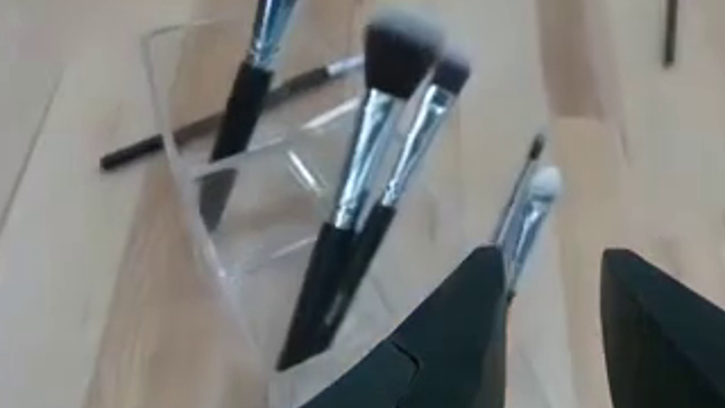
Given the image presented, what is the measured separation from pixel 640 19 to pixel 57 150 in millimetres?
297

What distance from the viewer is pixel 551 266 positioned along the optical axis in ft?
1.016

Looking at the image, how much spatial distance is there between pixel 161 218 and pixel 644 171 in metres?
0.216

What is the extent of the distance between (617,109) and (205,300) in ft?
0.703

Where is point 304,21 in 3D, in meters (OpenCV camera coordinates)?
(-0.027, -0.090, 0.363)

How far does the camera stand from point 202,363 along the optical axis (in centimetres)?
27.9

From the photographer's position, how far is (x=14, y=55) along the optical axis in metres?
0.338

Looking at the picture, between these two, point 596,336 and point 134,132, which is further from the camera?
point 134,132

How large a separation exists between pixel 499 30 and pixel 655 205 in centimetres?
12.2

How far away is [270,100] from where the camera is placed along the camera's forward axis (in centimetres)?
33.8

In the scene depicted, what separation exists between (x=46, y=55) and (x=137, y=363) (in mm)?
147

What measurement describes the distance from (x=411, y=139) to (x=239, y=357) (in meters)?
0.108

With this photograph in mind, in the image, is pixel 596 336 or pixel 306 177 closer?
pixel 596 336

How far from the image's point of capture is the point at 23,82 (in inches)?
13.03

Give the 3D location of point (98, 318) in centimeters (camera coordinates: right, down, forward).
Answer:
(-9.2, 4.0, 28.4)

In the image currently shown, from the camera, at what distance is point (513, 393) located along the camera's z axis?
28.2 centimetres

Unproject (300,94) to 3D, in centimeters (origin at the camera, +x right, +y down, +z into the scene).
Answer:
(-2.7, -5.1, 34.2)

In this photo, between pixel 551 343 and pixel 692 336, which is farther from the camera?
pixel 551 343

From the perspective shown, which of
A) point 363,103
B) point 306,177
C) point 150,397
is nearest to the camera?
point 363,103

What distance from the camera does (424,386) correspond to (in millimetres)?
66

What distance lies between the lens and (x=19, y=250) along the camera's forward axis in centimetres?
29.5

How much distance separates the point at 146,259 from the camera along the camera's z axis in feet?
0.972

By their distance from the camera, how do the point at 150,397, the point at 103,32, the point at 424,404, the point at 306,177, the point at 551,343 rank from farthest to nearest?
the point at 103,32 > the point at 306,177 > the point at 551,343 > the point at 150,397 > the point at 424,404
